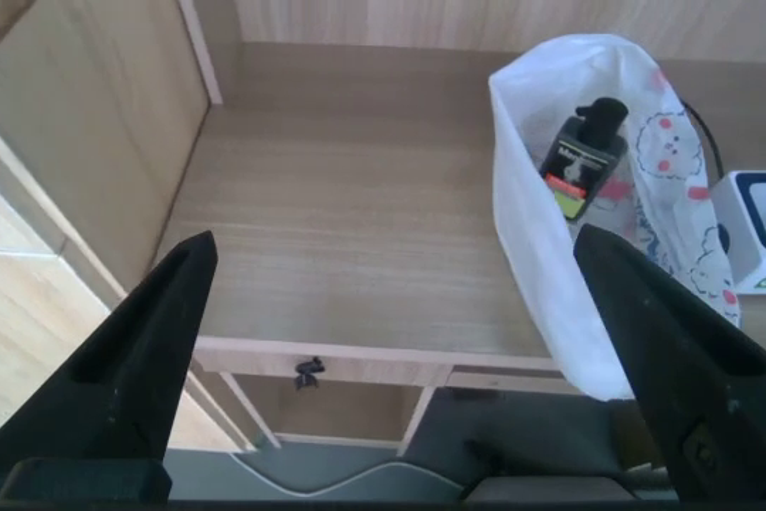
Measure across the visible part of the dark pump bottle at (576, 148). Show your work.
Actual span ≈ 5.8 cm
Endpoints: (558, 135), (610, 172)
Span in the image = √((610 - 558)² + (172 - 135)²) = 64 px
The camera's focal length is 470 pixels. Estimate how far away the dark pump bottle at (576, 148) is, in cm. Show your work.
Depth = focal length × actual span / span in the image = 470 × 5.8 / 64 = 42.6 cm
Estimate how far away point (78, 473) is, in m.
0.07
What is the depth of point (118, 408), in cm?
7.9
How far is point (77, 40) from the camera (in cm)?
33.6
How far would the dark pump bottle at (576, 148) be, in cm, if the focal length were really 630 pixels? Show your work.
Depth = focal length × actual span / span in the image = 630 × 5.8 / 64 = 57.1 cm
